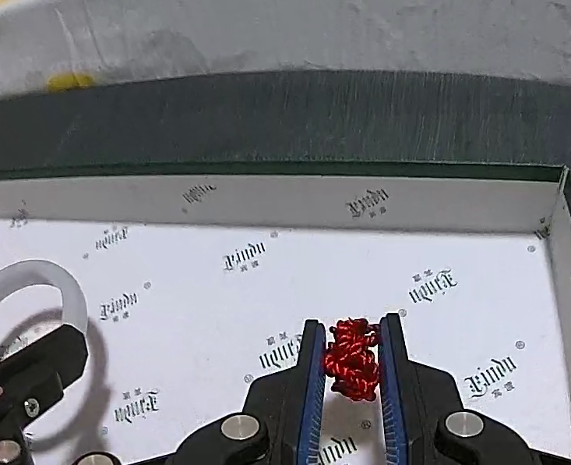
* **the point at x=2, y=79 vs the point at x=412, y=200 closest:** The point at x=412, y=200
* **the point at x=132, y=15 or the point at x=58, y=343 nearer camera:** The point at x=58, y=343
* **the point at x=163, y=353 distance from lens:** 17.5 centimetres
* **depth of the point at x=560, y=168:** 15.1 centimetres
